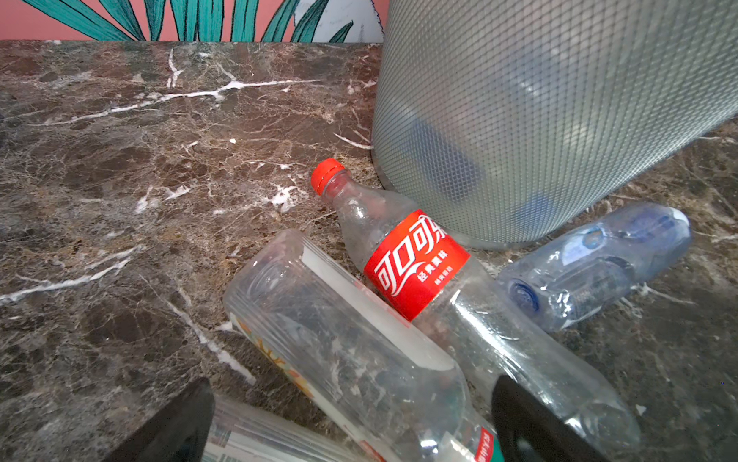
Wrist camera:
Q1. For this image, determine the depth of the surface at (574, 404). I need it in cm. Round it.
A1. 16

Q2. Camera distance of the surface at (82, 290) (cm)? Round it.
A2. 19

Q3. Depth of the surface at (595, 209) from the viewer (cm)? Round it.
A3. 32

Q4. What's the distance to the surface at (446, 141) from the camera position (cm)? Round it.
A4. 20

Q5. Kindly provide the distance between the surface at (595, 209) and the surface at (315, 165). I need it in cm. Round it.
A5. 29

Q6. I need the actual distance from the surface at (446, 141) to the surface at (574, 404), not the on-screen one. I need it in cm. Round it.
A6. 16

